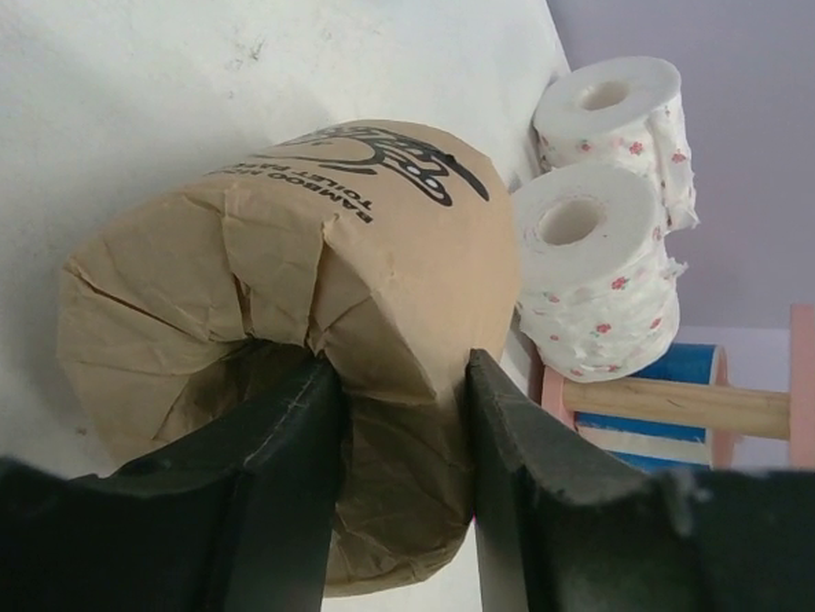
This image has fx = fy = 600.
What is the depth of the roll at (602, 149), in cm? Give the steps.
Physical size ≈ 10.6 cm
Opposite edges: (542, 158), (687, 138)
Size in the image = sqrt((687 - 542)^2 + (158 - 138)^2) = 146 px
Depth = focal length * physical size / size in the image = 600 * 10.6 / 146 = 43.6 cm
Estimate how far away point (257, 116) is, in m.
0.228
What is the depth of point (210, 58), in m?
0.209
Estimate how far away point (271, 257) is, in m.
0.112
